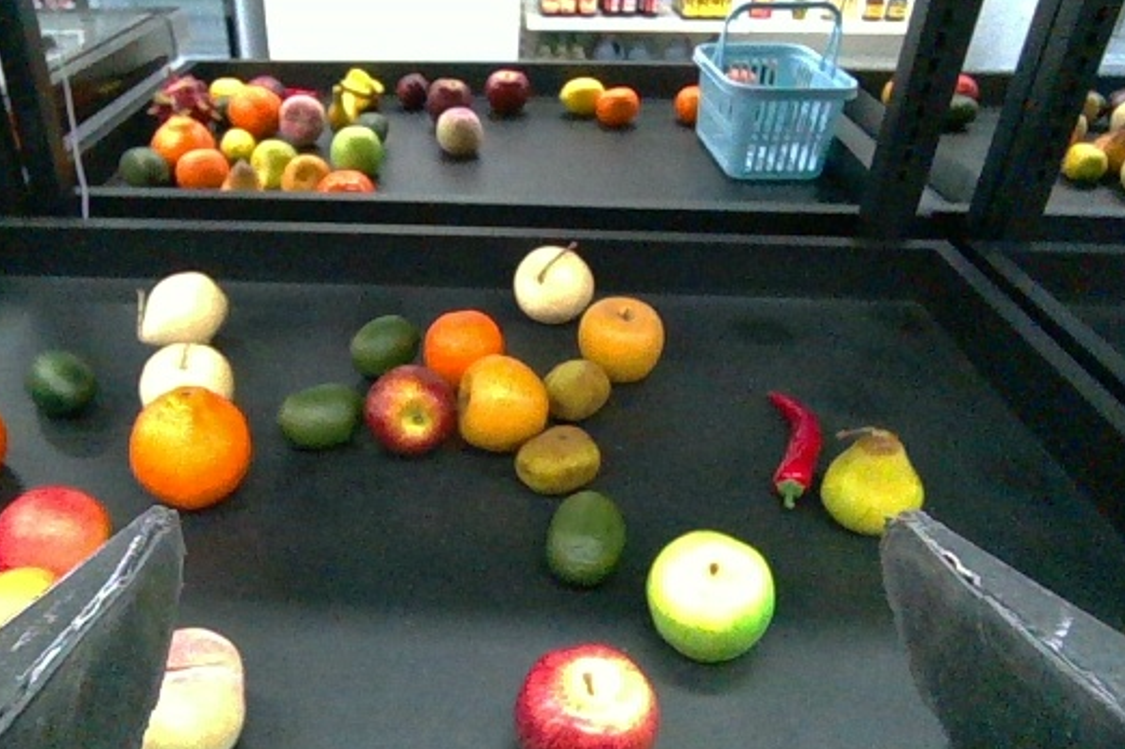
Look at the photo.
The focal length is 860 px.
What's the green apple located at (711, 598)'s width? I'd estimate 0.082 m.
